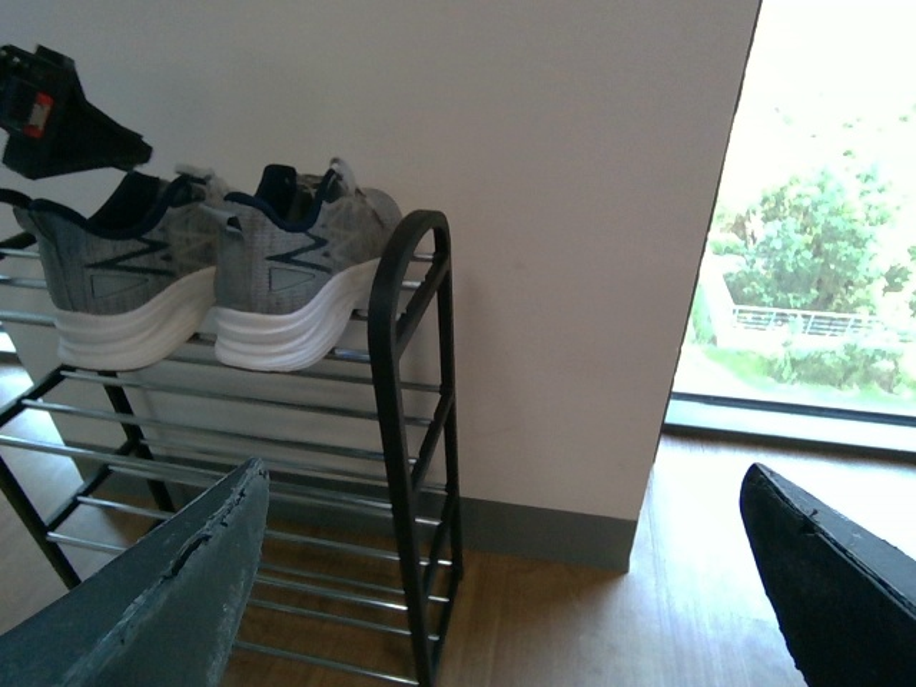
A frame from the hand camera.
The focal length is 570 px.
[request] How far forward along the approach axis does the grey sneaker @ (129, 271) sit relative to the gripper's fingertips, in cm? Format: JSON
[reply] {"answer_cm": 28.1}
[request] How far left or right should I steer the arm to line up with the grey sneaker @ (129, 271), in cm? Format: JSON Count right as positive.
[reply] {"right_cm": -23.1}
